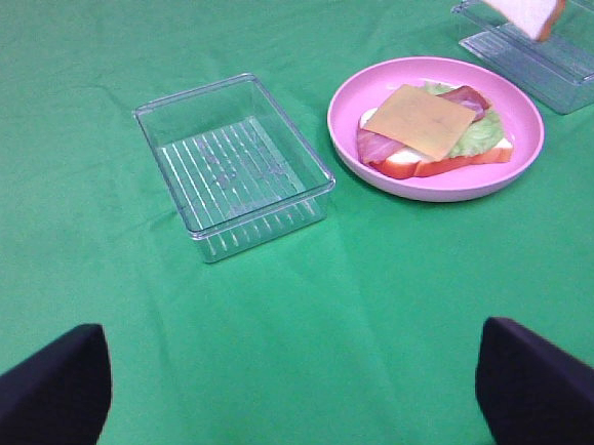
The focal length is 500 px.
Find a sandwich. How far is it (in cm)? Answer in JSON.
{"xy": [434, 128], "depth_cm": 50.1}
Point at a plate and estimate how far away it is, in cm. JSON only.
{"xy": [366, 89], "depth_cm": 56.9}
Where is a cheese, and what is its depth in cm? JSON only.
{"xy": [416, 118], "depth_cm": 51.0}
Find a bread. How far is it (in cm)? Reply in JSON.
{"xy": [532, 15], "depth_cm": 52.4}
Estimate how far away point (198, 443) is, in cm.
34.4
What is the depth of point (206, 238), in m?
0.404
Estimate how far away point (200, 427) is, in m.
0.351
